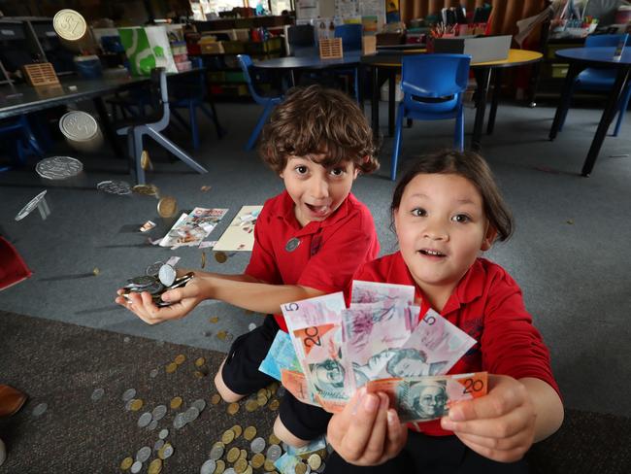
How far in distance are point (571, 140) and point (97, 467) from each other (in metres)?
3.81

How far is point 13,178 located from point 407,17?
470cm

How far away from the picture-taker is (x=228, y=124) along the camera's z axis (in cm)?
434

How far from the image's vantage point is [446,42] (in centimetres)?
244

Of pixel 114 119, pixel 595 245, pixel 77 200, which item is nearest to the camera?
pixel 595 245

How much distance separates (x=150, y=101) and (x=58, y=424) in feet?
9.39

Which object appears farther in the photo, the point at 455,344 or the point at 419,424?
the point at 419,424

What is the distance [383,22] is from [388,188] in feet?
10.6

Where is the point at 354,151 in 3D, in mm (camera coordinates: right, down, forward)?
(100, -219, 891)

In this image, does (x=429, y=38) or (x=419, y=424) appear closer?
(x=419, y=424)

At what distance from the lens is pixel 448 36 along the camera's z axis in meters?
2.74

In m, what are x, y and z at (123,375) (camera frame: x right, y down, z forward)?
(-0.71, 0.51, 1.29)

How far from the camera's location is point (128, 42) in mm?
2959

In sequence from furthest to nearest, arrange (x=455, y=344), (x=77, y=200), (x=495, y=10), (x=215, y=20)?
(x=215, y=20), (x=495, y=10), (x=77, y=200), (x=455, y=344)

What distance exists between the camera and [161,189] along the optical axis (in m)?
2.80

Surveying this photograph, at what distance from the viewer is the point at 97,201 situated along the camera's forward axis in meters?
2.66

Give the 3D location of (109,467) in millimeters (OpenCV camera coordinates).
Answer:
(-601, 671, 1020)

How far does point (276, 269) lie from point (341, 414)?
2.02 feet

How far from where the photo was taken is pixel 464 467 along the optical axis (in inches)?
27.4

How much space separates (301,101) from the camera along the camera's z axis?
94 cm

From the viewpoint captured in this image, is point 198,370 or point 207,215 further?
point 207,215

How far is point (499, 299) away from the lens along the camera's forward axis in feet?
2.26

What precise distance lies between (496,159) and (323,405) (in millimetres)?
2819
